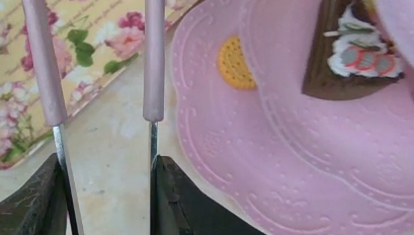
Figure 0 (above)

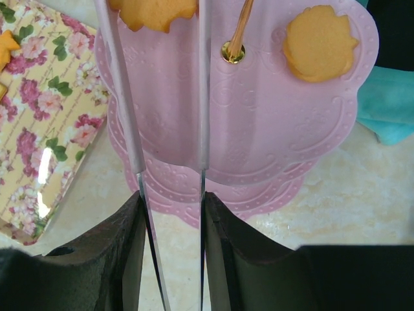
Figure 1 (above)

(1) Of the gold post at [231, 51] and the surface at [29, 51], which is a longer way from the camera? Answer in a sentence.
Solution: The surface at [29, 51], it's more distant.
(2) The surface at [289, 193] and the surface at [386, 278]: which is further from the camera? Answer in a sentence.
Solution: That's the surface at [289, 193].
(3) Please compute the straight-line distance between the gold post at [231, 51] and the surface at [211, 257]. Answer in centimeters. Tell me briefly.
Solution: Around 11.3cm.
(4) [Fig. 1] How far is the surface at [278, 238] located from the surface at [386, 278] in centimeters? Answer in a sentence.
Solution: That's roughly 35.0cm.
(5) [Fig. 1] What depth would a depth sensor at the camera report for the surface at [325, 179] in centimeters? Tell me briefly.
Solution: Roughly 37.2cm from the viewpoint.
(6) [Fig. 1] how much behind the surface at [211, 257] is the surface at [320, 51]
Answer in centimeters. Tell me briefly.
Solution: Something like 5.1cm.
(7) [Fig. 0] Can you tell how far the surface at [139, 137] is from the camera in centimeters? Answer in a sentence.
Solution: That's 37.9cm.
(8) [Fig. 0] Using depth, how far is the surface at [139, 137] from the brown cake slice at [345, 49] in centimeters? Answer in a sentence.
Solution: The distance is about 18.6cm.
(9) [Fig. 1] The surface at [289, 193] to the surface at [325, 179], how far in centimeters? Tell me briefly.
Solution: Approximately 6.1cm.
